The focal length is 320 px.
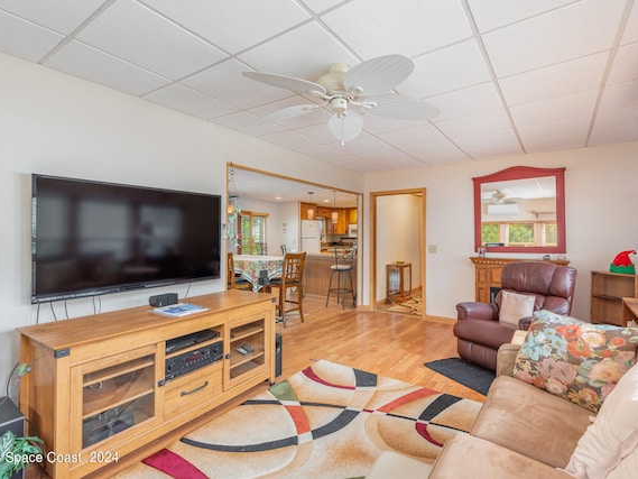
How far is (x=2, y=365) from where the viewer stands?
6.40 feet

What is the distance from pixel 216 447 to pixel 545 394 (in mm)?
1870

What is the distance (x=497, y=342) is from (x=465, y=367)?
0.45 m

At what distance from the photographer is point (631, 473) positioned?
0.87 metres

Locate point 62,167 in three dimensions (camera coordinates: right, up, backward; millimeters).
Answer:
(-1740, 486, -2191)

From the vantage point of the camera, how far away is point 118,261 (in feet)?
7.48

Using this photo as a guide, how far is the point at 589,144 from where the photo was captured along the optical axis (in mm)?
3837

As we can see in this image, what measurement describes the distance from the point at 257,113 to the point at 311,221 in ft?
23.2

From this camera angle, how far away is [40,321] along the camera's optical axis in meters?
2.10

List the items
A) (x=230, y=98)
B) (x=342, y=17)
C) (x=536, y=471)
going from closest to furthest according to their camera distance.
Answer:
(x=536, y=471), (x=342, y=17), (x=230, y=98)

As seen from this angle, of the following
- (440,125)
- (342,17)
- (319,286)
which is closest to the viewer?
(342,17)

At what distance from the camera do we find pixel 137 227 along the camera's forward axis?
7.78ft

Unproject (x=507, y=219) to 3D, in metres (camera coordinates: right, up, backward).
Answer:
(2.62, 0.28, -4.51)

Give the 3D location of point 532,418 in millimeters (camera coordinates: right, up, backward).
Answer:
(967, -814, -1469)

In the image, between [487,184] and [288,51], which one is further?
[487,184]

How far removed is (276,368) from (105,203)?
1901 millimetres

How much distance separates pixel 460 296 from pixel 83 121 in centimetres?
487

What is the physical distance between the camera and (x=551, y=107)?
2720 mm

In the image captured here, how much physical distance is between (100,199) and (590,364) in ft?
9.82

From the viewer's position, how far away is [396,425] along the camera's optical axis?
2.17 metres

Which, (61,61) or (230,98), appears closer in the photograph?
(61,61)

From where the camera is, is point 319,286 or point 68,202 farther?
point 319,286

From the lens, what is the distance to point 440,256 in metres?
5.04
